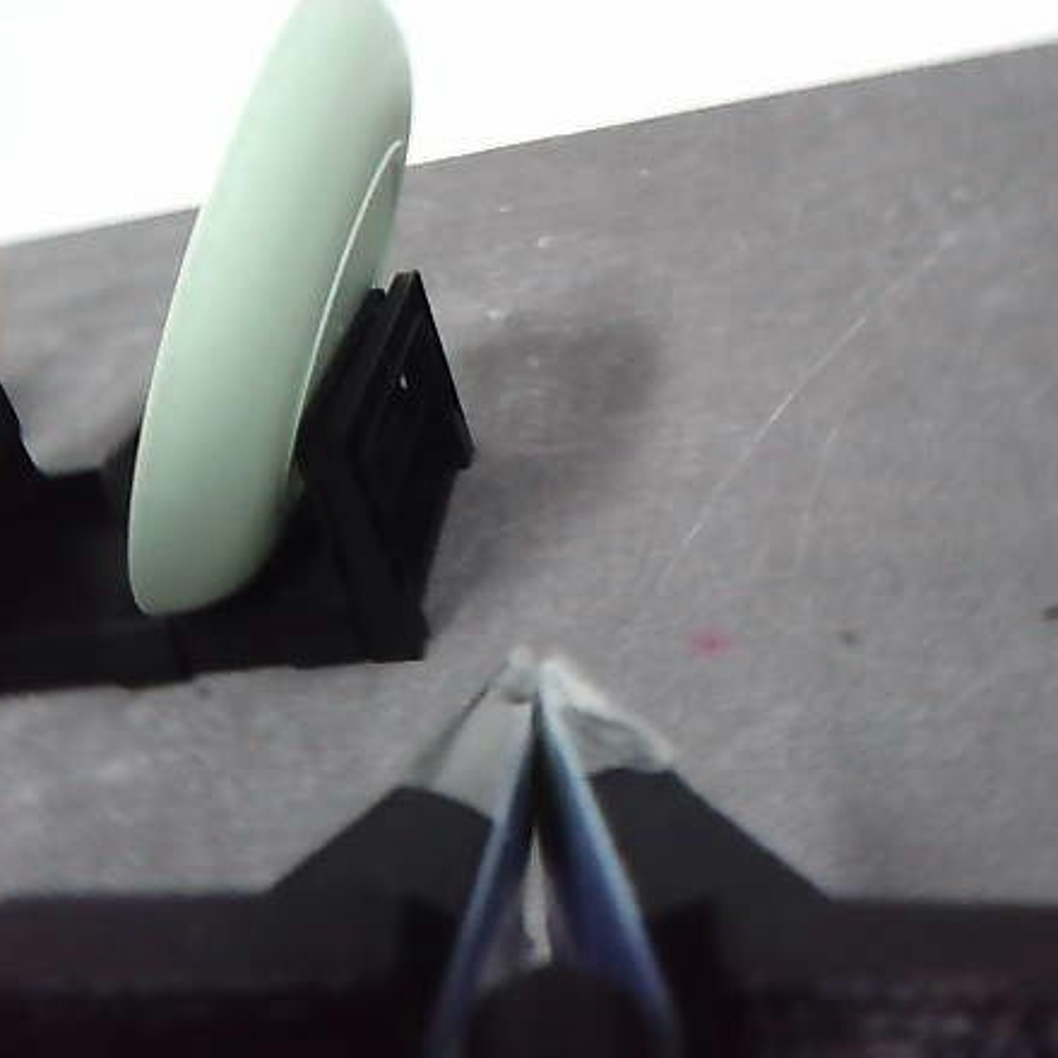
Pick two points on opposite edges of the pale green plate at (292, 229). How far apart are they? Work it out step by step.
Real span ≈ 17.9 cm
Opposite edges: (146, 608), (382, 6)
Apparent span = √((382 − 146)² + (608 − 6)²) = 647 px
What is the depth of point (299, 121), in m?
0.26
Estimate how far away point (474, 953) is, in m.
0.09
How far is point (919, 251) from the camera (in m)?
0.48
